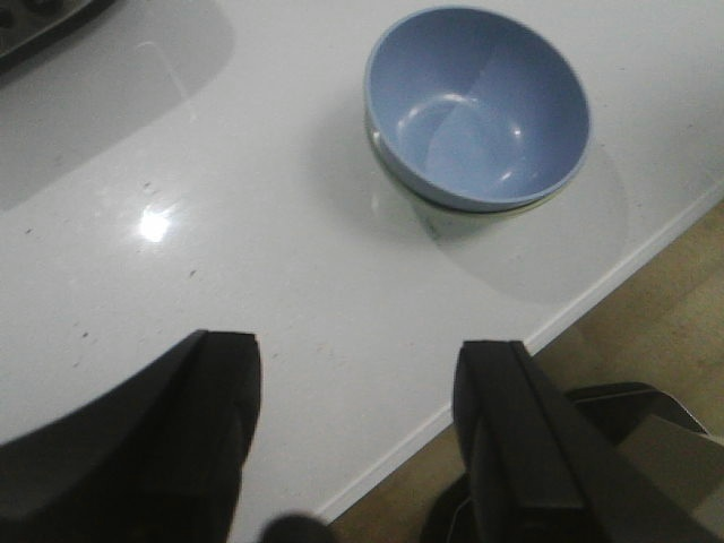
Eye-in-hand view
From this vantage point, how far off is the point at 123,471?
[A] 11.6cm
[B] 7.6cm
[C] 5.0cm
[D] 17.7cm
B
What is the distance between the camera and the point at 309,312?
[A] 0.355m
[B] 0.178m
A
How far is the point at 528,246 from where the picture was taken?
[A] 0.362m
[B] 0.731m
A
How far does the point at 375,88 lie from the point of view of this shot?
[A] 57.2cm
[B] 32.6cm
B
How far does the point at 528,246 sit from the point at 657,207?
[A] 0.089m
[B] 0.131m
A
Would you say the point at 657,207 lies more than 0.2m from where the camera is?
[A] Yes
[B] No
A
